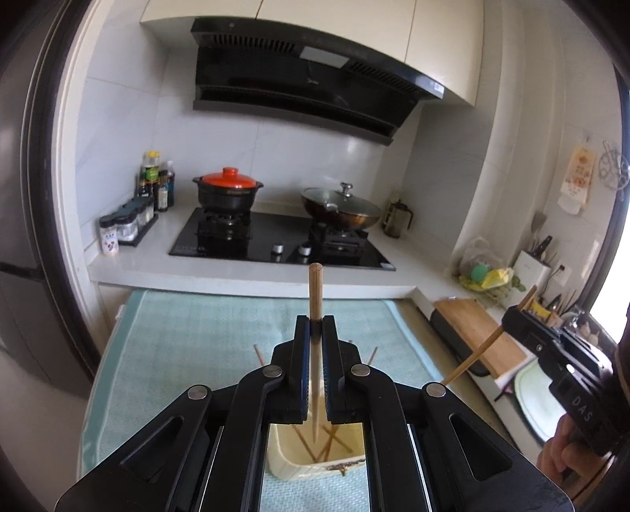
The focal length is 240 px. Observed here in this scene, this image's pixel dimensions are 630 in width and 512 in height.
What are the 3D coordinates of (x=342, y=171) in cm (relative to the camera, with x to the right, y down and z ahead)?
(14.1, -43.1, 111.1)

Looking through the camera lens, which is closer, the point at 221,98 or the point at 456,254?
the point at 221,98

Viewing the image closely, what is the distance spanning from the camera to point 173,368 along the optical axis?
15.16 inches

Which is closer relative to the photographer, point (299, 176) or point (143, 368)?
point (143, 368)

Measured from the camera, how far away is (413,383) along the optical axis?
1.579ft

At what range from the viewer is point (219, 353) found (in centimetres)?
45.3

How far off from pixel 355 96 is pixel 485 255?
0.82m

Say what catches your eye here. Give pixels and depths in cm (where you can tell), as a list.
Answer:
- open bin (315, 467): 20.9 cm
- chopstick (315, 299)

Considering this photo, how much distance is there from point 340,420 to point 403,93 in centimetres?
107.1

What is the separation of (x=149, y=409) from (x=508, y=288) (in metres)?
1.17

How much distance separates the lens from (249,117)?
2.909ft

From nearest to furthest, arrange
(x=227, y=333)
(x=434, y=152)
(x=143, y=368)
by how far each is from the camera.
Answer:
(x=143, y=368), (x=227, y=333), (x=434, y=152)

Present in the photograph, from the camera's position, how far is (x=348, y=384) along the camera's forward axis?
7.3 centimetres

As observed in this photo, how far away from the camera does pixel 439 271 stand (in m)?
0.93

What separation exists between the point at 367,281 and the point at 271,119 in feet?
2.55

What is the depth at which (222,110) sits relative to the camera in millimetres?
782

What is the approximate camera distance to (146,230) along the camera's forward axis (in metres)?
0.69

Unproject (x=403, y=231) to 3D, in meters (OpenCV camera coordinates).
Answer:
(0.462, -0.149, 1.183)
